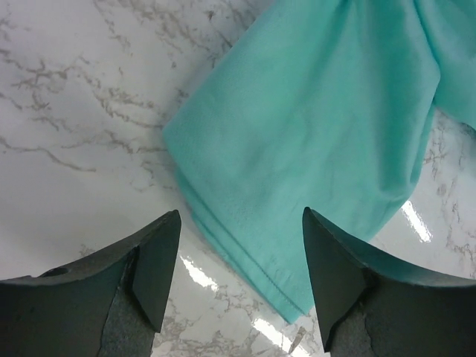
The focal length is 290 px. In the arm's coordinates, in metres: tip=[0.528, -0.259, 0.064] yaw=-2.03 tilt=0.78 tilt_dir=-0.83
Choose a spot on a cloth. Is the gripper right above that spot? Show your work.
Cloth: at (311, 117)
Where the gripper would land: (222, 202)
Error right in the image ≈ 0.065 m
Error up in the image ≈ 0.052 m
Image right, in the arm's axes = (cos(yaw), sin(yaw)) = (cos(-2.03), sin(-2.03)) = (-0.443, -0.896)
Image up, in the arm's axes = (-sin(yaw), cos(yaw)) = (0.896, -0.443)
Move = error right × image right + error up × image up = 0.065 × (-0.443, -0.896) + 0.052 × (0.896, -0.443) = (0.018, -0.081) m
Goal = tip + move = (0.528, -0.259) + (0.018, -0.081) = (0.546, -0.340) m
Distance to move = √(0.018² + (-0.081)²) = 0.083 m
Lined up (within 0.02 m)? 0.083 ≥ 0.02, so no
